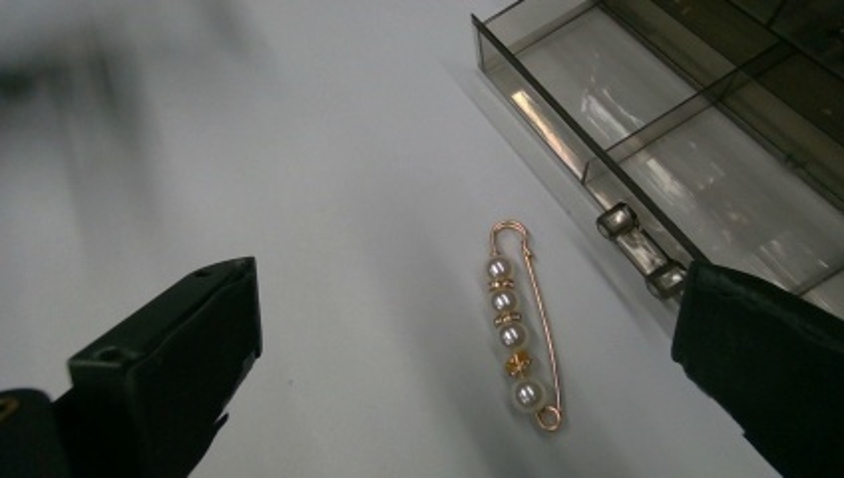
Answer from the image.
Query: Find the distance between the pearl hair clip at (528, 393) and the camera. (Unit: inches) Round it.
Result: 6
Query: Next: overall length of the pearl hair clip at (528, 393). (Unit: inches) Round it.
Result: 3
